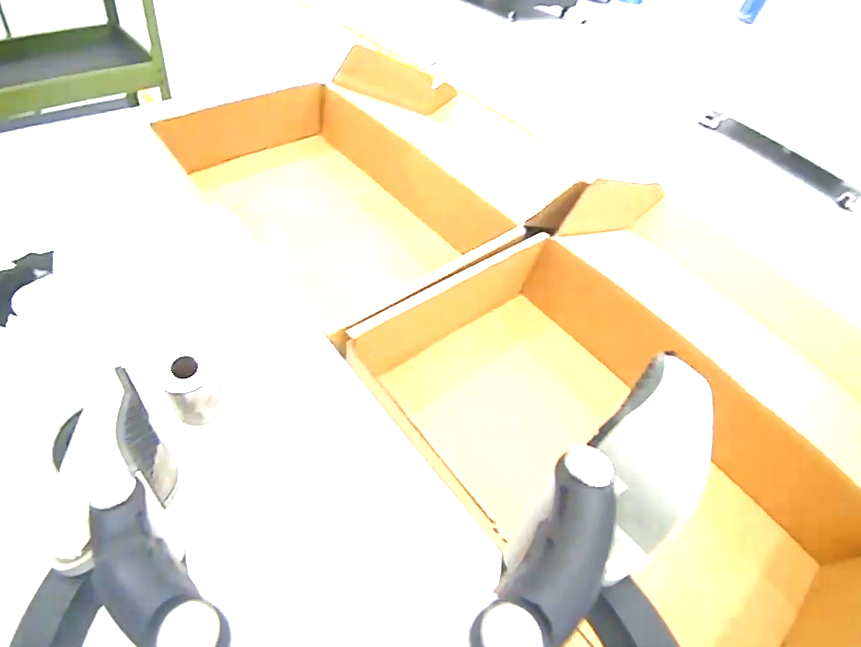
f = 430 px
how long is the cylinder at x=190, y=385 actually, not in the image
It's about 60 mm long.
